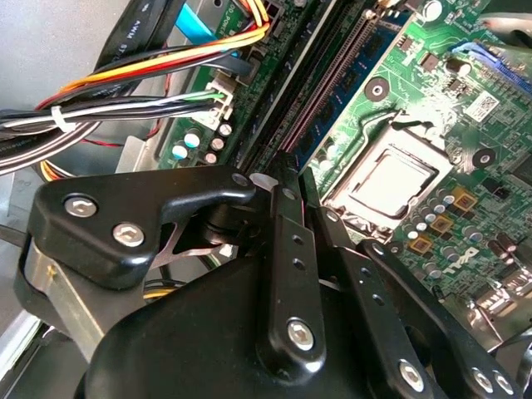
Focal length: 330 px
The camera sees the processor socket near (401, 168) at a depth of 0.177 metres.
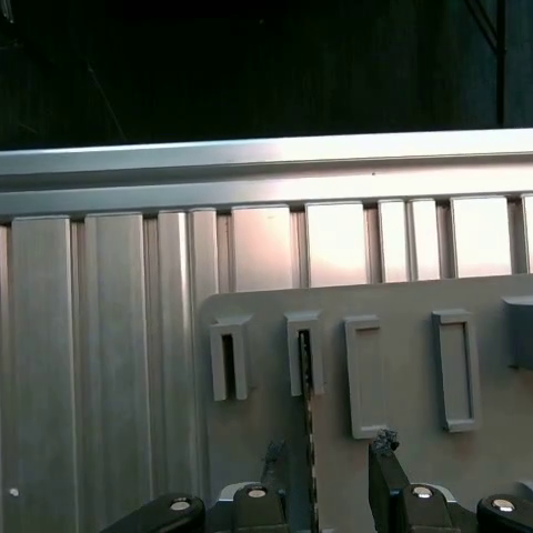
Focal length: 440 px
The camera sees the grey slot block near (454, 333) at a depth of 0.221 metres.
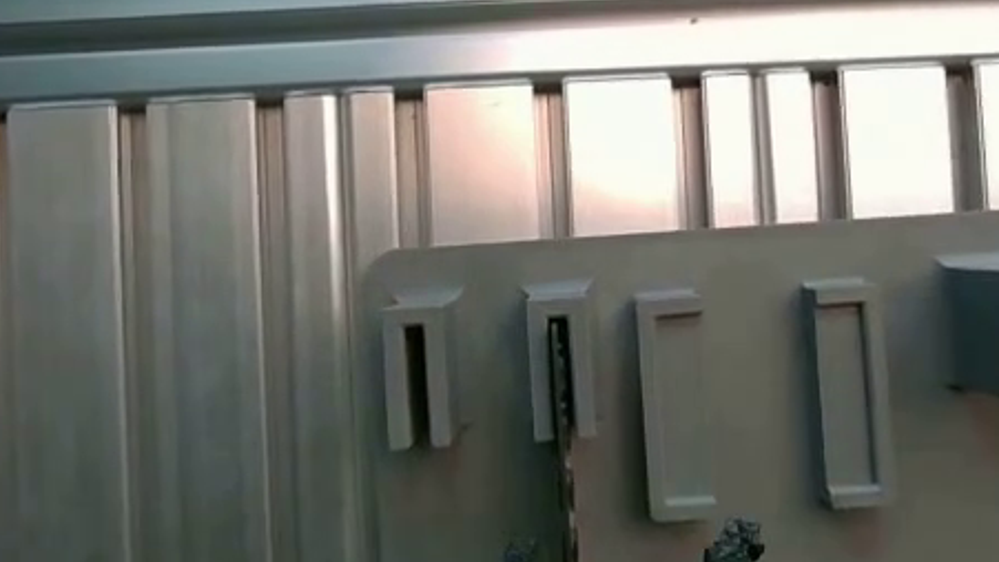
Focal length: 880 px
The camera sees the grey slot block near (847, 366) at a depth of 0.233 metres.
